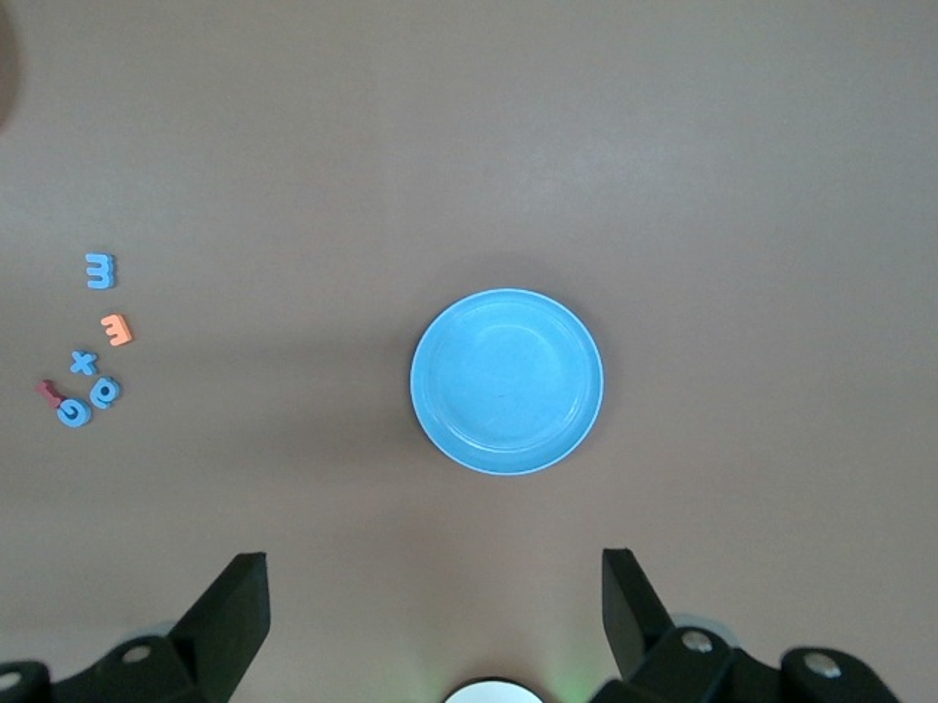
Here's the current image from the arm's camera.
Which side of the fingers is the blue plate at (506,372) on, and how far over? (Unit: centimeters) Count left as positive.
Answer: -5.1
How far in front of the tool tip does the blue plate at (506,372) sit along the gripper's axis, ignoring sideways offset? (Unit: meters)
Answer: 0.436
